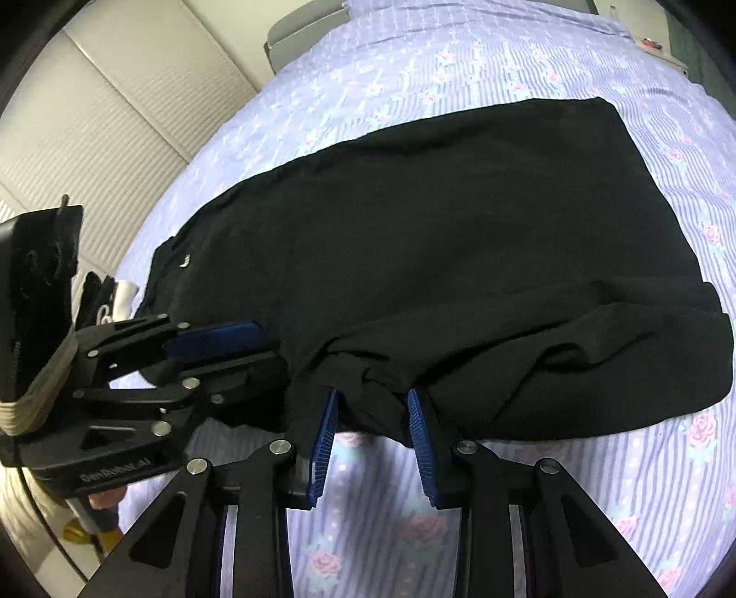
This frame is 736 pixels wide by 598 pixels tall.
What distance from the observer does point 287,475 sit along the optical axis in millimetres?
68

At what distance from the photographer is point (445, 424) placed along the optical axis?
0.296ft

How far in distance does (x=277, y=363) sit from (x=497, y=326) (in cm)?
11.4

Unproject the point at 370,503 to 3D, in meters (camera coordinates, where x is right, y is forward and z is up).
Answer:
(0.000, 0.107, -0.086)

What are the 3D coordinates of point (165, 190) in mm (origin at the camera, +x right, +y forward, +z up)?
(-1236, 1239, 752)

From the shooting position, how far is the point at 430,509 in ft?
0.315

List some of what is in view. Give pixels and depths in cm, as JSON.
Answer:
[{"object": "bed sheet", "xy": [423, 540], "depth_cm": 9.0}, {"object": "pants", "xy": [460, 230], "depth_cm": 14.5}]

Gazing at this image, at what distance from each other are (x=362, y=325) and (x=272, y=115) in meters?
0.597

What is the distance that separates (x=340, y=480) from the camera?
117 mm

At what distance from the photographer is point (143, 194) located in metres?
1.117

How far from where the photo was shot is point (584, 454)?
0.081 m

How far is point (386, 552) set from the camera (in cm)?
9.3

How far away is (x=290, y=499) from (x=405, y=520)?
0.064 m

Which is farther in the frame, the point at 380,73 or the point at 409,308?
the point at 380,73

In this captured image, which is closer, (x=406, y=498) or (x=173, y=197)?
(x=406, y=498)

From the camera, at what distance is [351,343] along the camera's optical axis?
0.141 m

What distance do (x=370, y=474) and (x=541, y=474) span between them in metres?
0.077

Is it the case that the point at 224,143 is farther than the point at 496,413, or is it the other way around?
the point at 224,143
